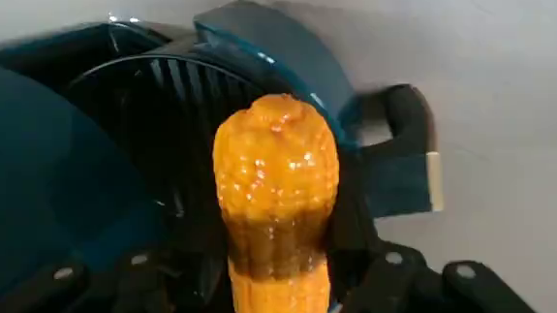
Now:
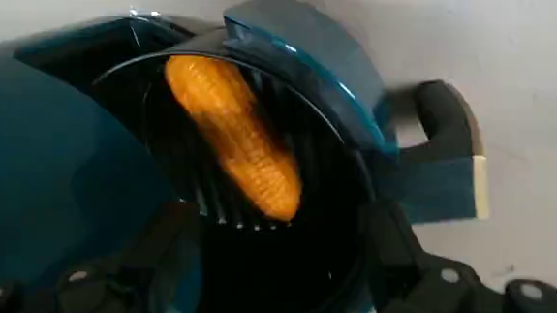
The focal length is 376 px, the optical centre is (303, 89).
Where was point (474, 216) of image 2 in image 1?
[429, 209]
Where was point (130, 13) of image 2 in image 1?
[109, 19]
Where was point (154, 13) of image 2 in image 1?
[133, 19]
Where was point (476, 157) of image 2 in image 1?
[430, 153]
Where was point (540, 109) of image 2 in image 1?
[500, 112]
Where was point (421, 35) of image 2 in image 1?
[389, 41]
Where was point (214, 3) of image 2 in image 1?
[192, 10]
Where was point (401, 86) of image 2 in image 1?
[371, 90]
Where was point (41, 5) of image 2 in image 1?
[20, 10]
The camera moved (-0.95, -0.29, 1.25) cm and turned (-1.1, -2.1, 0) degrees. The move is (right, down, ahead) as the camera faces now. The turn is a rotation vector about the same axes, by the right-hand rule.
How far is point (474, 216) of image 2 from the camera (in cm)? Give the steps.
Same point in image 1: (429, 209)
Lens distortion: small
With the camera's turn undone = (429, 209) rotated by (1.1, 2.1, 0) degrees = (444, 203)
Parallax in x = 444 - 474 = -30 px
Pixels from centre = 444 - 303 = 141 px
Depth = (focal length × move right - pixels from centre × move ahead) / parallax = (376 × (-0.95) - 141 × 1.25) / (-30) = (-357.2 - 176.25) / (-30) = -533.45 / (-30) = 17.8 cm
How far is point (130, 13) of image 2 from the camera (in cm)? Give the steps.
Same point in image 1: (109, 19)
Lens distortion: small
With the camera's turn undone = (109, 19) rotated by (1.1, 2.1, 0) degrees = (125, 13)
Parallax in x = 125 - 130 = -5 px, too small to triangulate
Depth ≈ 31.4 cm
